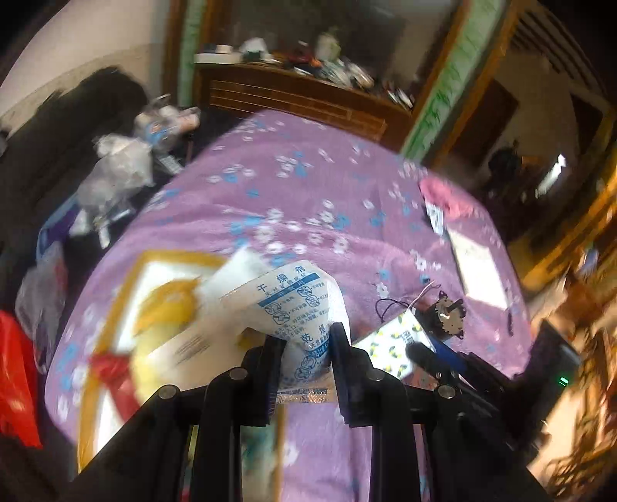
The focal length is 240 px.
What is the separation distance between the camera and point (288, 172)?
45.5 centimetres

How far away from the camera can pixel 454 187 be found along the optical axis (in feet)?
2.182

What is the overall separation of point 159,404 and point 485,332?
500mm

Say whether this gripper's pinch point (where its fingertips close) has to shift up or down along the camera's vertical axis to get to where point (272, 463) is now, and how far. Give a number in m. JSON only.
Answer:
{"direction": "down", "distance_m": 0.125}

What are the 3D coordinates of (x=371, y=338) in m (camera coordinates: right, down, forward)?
(0.059, 0.065, 0.199)

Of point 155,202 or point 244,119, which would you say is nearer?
point 155,202

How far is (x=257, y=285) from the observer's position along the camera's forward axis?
0.113 m

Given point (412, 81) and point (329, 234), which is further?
point (412, 81)

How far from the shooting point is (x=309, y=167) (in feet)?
1.592

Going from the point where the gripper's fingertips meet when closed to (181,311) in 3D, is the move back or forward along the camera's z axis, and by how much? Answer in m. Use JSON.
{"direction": "forward", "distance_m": 0.063}

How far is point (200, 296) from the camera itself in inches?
8.84

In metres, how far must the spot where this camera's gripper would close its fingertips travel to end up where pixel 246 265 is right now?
0.134

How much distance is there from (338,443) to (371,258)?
10.74 inches

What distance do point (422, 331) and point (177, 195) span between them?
0.386 metres

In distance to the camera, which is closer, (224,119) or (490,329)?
(490,329)

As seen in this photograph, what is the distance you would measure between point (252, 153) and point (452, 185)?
0.657 meters

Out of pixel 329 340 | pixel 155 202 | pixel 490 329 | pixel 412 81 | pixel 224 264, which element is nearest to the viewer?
pixel 329 340

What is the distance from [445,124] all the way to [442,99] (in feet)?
0.532

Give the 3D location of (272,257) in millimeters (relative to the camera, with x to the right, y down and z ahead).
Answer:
(-44, -12, 319)

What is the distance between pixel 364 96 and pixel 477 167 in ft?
13.796

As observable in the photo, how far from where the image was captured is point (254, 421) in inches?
2.61

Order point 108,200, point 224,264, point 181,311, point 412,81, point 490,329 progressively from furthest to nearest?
point 412,81
point 108,200
point 490,329
point 224,264
point 181,311

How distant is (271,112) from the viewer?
2.056 feet

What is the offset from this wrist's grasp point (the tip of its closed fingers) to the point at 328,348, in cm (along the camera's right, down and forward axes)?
(1.1, 0.1, -3.2)

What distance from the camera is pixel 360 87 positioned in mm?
924

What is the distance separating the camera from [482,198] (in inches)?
99.90

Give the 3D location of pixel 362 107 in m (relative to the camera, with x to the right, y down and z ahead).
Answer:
(0.291, -0.802, 0.975)
